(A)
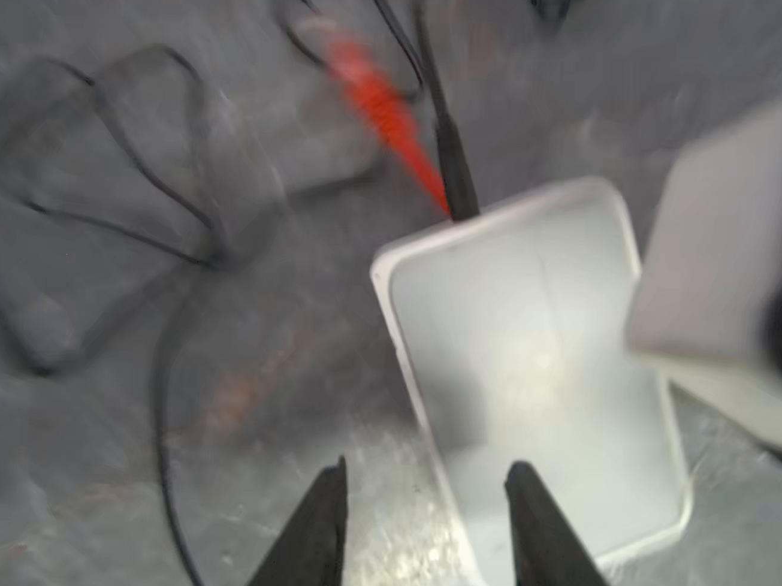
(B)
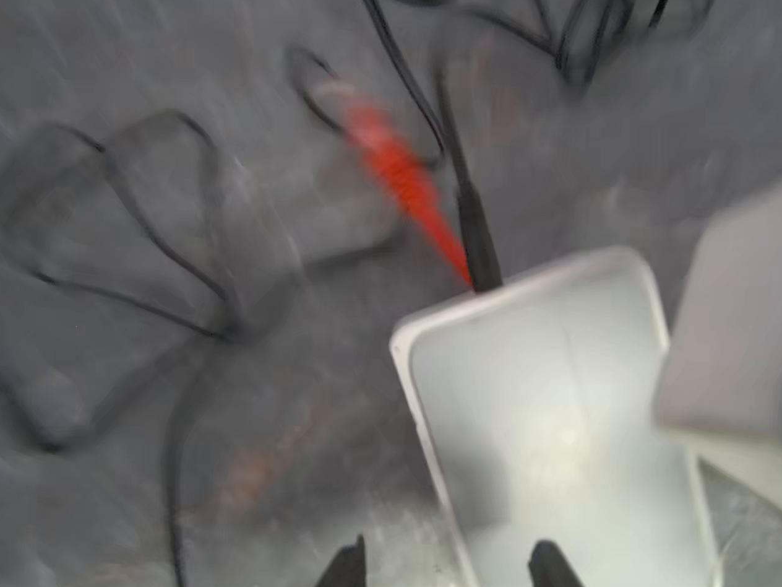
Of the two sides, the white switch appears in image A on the right.
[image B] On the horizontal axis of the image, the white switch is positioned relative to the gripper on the right.
